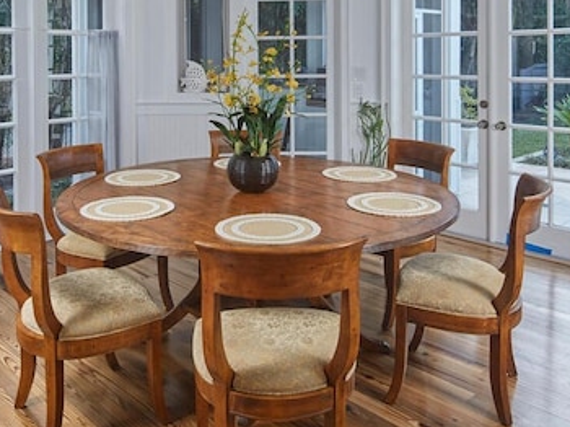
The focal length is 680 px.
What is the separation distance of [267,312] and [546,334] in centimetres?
167

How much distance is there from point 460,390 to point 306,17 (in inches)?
136

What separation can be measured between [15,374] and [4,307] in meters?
0.87

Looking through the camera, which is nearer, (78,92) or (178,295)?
(178,295)

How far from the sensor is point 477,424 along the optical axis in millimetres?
2480

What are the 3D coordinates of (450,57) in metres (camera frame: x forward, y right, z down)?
(4.87, 1.20, -1.13)

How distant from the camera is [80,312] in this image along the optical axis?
2305mm

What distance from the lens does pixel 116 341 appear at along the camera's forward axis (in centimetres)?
232

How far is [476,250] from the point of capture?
4.68 meters

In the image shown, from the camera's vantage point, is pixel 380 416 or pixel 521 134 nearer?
pixel 380 416

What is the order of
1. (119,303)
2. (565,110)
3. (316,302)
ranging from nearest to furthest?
(119,303)
(316,302)
(565,110)

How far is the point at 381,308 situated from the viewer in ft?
11.7

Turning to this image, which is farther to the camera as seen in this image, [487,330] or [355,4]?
[355,4]

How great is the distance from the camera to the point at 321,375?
6.31ft

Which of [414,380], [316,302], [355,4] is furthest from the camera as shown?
[355,4]

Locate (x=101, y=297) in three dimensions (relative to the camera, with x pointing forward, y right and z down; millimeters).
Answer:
(2398, -637, 287)

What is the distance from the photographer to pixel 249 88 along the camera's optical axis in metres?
2.85

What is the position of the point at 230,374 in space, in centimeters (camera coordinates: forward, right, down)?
(188, -15, 43)

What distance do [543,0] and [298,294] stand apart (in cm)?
344

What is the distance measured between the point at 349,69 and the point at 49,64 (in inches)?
87.7

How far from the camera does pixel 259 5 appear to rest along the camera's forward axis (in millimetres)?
5320

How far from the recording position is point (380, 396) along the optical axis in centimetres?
269

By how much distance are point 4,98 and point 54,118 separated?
1.29 feet
